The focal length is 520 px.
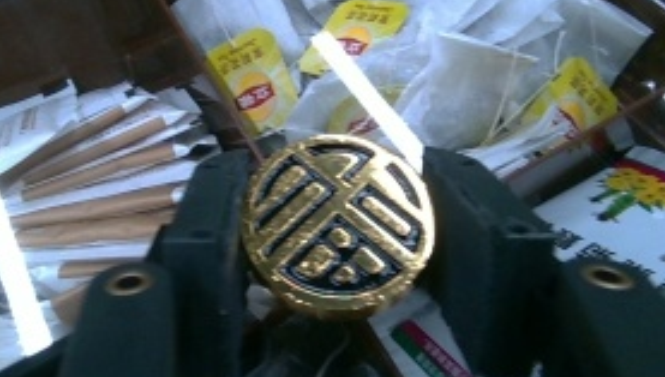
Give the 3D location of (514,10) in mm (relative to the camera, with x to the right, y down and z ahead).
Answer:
(54, -53, 157)

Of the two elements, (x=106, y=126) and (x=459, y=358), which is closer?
(x=459, y=358)

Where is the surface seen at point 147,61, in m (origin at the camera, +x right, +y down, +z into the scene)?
(-0.069, -0.048, 0.188)

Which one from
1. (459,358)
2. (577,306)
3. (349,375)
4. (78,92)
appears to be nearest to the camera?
(577,306)

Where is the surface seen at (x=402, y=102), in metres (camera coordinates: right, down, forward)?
(0.019, -0.024, 0.144)

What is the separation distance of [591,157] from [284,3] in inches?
4.25

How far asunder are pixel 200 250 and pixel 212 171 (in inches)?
0.97

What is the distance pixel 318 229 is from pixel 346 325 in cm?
3.6

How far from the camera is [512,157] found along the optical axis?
13.2 cm

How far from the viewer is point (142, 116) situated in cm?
15.4

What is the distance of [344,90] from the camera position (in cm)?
13.8

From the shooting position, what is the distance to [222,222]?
7.7 cm

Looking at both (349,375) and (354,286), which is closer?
(354,286)

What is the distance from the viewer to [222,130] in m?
0.156

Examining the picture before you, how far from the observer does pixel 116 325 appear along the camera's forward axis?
0.194ft

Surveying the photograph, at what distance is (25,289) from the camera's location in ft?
0.368

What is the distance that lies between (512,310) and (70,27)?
0.159 meters

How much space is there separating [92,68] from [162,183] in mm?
74

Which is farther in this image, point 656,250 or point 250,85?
point 250,85

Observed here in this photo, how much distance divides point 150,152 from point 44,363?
9.1cm

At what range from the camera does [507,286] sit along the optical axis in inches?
2.94

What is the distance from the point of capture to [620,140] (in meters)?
0.170

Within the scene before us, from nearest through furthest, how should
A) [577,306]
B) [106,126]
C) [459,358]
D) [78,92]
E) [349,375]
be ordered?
1. [577,306]
2. [349,375]
3. [459,358]
4. [106,126]
5. [78,92]
